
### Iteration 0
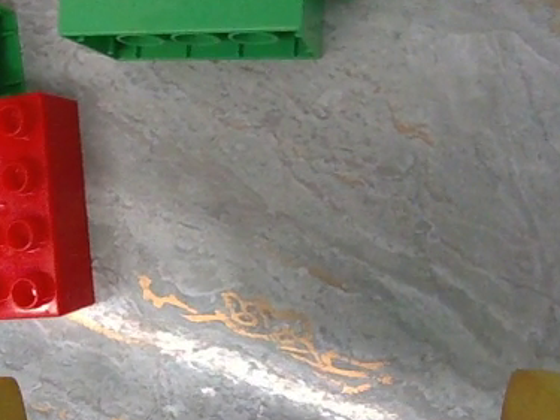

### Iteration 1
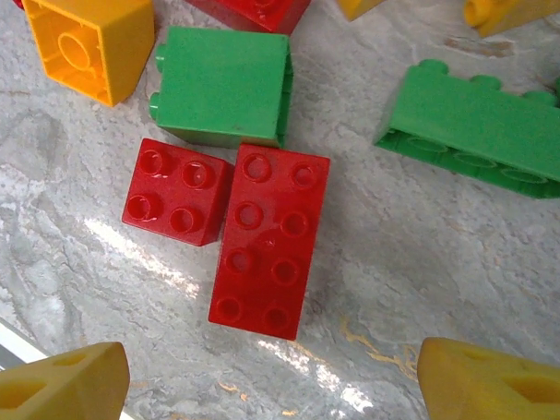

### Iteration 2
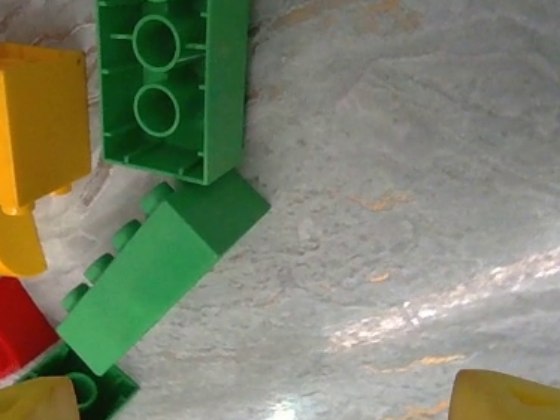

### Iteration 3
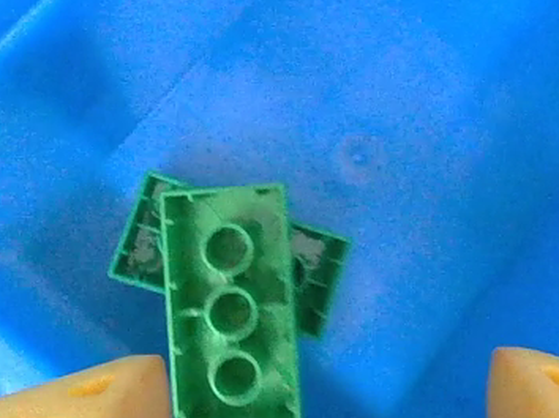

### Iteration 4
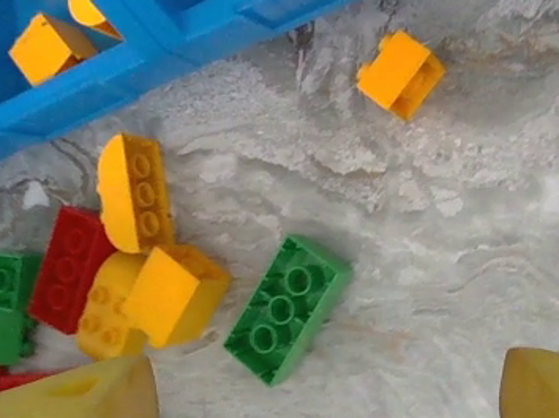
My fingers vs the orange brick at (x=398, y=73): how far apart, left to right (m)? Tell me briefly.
Probably 0.032 m to the right.
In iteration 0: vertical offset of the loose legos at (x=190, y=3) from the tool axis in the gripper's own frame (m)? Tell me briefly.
Looks like 0.051 m up.
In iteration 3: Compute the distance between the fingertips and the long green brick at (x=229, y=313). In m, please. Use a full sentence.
The fingertips are 0.068 m from the long green brick at (x=229, y=313).
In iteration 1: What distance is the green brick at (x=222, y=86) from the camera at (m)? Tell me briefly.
Approximately 0.110 m.
